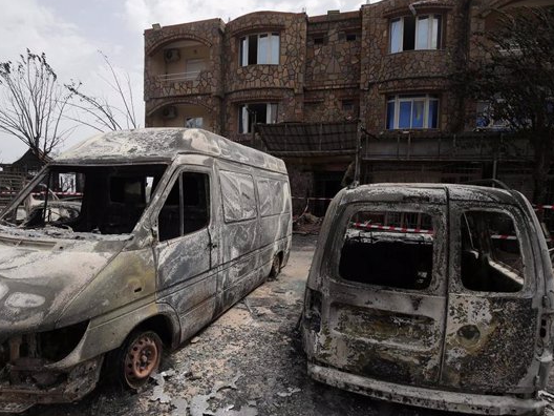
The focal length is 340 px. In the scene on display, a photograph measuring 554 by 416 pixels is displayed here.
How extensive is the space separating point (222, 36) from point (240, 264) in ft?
55.8

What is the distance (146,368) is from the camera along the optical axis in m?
3.06

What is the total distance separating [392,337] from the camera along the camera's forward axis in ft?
8.88

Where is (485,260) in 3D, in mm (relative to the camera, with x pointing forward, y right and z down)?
(3886, 2281, 579)

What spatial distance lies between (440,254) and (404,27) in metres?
16.6

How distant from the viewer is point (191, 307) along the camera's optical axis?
3.62 meters

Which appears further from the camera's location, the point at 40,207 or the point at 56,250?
the point at 40,207

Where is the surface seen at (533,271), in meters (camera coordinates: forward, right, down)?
(2.61, 1.87, 0.47)

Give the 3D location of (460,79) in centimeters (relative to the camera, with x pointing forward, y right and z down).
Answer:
(1356, 687, -484)

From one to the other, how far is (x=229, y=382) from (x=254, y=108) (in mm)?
16494

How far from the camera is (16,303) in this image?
2.27 metres

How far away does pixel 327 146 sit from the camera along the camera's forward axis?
13614 millimetres

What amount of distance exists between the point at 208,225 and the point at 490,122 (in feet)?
48.7

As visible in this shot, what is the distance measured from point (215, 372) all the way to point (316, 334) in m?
1.24

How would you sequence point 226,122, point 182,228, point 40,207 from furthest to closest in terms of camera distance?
point 226,122 > point 40,207 > point 182,228

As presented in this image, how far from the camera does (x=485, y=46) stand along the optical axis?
14378 mm

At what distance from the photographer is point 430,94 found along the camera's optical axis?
1615 cm

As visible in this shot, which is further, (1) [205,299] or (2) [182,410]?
(1) [205,299]

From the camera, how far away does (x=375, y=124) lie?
53.5 ft

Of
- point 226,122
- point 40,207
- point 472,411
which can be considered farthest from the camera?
point 226,122

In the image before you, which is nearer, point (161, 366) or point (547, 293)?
point (547, 293)

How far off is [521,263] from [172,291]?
3007mm

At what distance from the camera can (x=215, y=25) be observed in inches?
714
